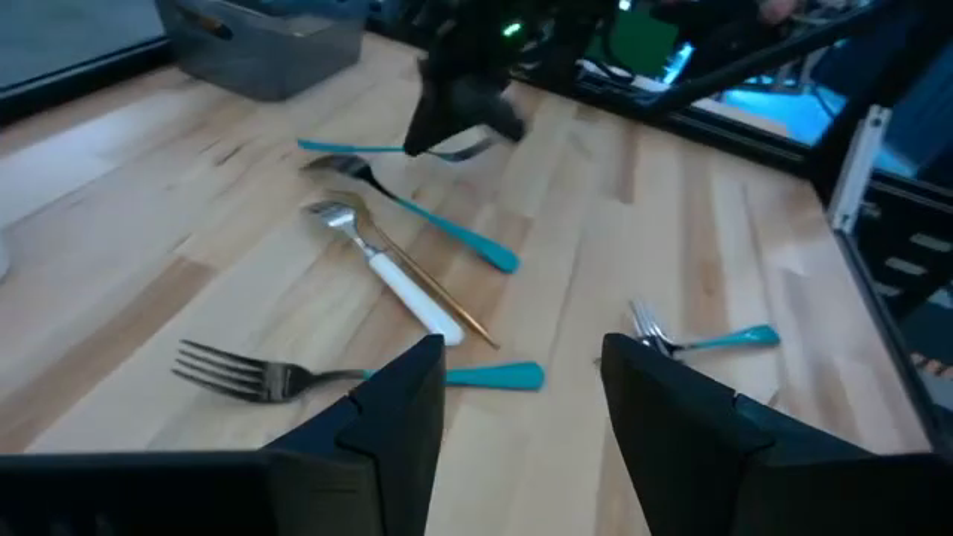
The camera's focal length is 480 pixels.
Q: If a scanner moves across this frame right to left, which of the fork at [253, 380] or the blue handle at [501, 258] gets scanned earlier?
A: the blue handle
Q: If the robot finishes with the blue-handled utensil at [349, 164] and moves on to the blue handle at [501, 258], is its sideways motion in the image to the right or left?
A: right
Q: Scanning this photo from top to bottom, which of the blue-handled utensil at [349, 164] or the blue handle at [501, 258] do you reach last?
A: the blue handle
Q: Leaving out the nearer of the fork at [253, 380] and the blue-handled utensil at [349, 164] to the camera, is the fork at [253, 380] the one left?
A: no
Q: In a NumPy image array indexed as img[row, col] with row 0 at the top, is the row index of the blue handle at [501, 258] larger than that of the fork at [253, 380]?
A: no
